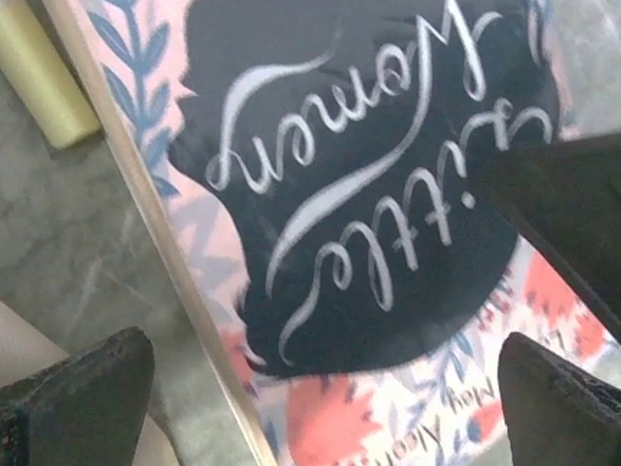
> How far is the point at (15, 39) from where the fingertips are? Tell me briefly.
About 3.7 inches from the point at (15, 39).
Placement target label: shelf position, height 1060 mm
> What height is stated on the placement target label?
1060 mm
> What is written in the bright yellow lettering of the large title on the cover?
The title lettering is white, not yellow.
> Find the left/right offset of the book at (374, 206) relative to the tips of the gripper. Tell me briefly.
0.5 inches to the right, approximately.
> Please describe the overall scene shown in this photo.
A copy of Little Women lies on a grey surface and appears upside down from the camera's viewpoint. Its cover has white script on a dark panel, surrounded by pink, white and blue plant designs. Dark gripper parts intrude at the edges, and a yellowish cylindrical object rests at the upper left.
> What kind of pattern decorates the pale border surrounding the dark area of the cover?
Floral
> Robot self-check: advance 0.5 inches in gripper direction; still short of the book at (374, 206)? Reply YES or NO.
YES
